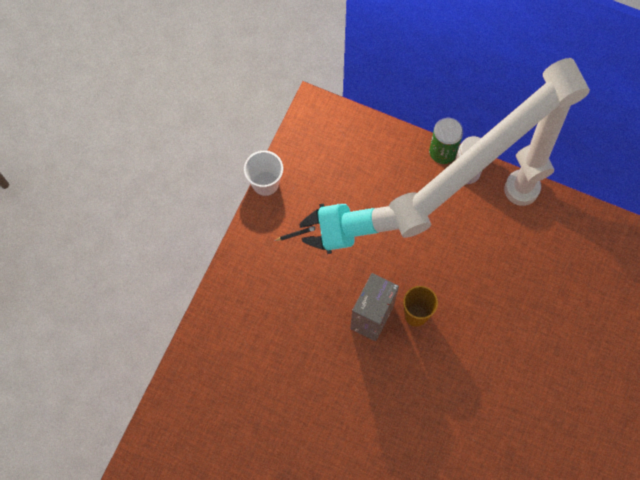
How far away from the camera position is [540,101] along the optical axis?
1.782 m

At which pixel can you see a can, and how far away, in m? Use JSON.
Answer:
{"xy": [446, 140], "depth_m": 2.216}

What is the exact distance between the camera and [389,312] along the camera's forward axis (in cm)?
216.9

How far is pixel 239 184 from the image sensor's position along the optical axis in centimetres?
331.0

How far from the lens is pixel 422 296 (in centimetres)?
216.1

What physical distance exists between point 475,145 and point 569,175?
1161 mm

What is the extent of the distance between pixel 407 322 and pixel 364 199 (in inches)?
12.19

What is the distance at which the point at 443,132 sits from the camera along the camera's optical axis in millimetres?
2223

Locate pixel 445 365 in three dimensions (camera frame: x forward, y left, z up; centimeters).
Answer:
(217.4, -27.7, -27.7)

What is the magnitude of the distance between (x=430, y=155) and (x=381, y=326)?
1.487 ft

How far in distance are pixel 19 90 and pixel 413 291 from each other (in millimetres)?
1905

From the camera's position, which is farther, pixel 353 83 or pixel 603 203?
pixel 353 83

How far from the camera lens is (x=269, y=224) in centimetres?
228.3

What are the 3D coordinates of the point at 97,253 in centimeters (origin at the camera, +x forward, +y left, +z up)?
(323.3, 72.9, -4.4)

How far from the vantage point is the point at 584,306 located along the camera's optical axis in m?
2.216

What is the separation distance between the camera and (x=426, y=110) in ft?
9.574

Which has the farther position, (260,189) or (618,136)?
(618,136)

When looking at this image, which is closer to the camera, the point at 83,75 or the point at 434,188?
the point at 434,188
